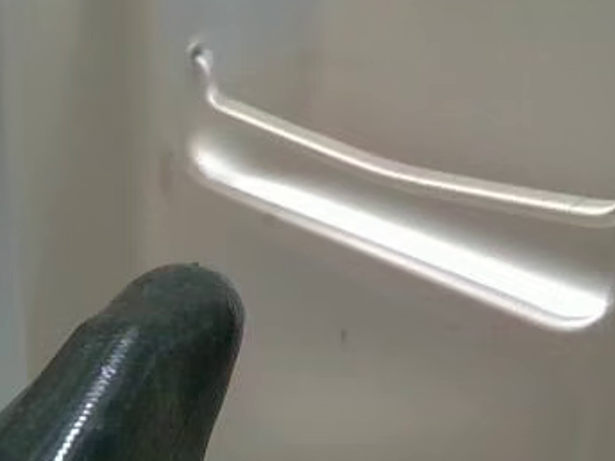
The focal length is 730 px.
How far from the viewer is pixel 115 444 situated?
0.216 ft

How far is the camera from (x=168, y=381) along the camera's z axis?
75 mm

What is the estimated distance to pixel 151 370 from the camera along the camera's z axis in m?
0.072

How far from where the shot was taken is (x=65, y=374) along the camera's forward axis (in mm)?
73

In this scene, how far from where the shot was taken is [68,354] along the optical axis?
0.077m

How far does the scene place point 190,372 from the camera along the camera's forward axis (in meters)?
0.082

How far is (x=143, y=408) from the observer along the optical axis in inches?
2.76
